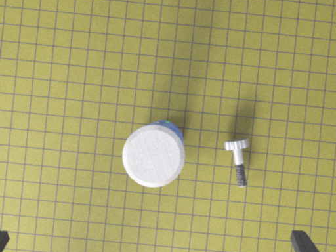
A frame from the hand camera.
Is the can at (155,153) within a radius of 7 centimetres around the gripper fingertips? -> No.
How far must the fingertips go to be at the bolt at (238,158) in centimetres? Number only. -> 28.1
